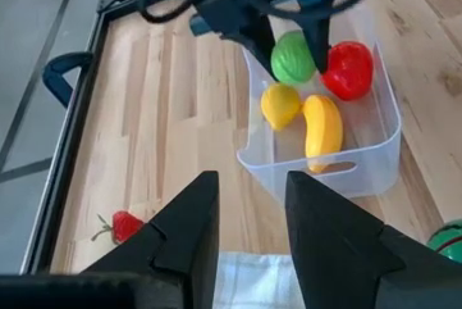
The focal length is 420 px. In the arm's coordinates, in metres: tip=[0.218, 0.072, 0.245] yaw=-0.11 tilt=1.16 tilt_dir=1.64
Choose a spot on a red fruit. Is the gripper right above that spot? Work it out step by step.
Red fruit: pixel (350, 68)
Where the gripper would land: below the picture
Offset right in the picture ≈ 0.044 m
Offset up in the picture ≈ 0.273 m
Picture right, in the arm's axes = (cos(yaw), sin(yaw)) = (cos(-0.11), sin(-0.11)) = (0.994, -0.110)
Picture up, in the arm's axes = (-sin(yaw), cos(yaw)) = (0.110, 0.994)
Move = offset right * picture right + offset up * picture up = 0.044 * (0.994, -0.110) + 0.273 * (0.110, 0.994) = (0.074, 0.267) m
Goal = tip + move = (0.218, 0.072) + (0.074, 0.267) = (0.292, 0.339) m
Length of the move = sqrt(0.074^2 + 0.267^2) = 0.277 m
Lined up (within 0.02 m)? 0.277 >= 0.02, so no
